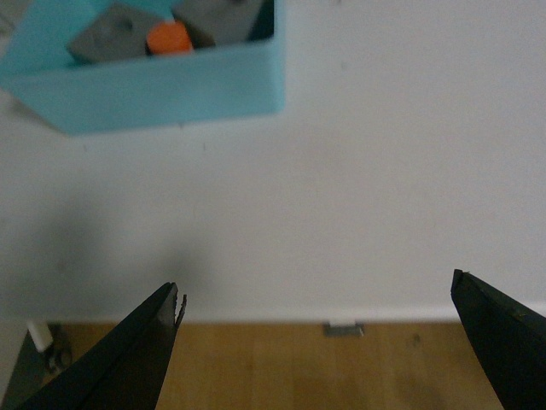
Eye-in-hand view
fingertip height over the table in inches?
8.3 in
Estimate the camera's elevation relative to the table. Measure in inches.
12.2 in
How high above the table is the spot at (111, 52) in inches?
3.2 in
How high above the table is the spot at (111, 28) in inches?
2.9 in
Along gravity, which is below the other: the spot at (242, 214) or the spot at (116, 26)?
the spot at (242, 214)
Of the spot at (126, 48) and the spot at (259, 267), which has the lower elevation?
the spot at (259, 267)
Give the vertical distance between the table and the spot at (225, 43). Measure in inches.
2.7 in
